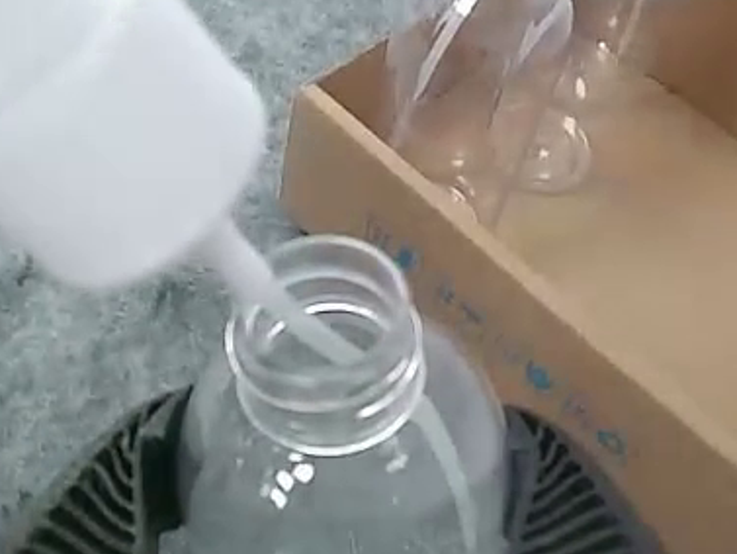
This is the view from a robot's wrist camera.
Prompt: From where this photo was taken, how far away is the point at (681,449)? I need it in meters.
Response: 0.193m

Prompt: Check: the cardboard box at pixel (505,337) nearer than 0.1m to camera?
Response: no

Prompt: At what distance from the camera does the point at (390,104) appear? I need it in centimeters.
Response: 24.1cm

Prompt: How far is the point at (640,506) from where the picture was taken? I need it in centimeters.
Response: 21.9cm

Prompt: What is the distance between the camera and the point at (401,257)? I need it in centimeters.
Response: 22.8cm

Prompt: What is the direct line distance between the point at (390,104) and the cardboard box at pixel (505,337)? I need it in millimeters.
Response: 73mm

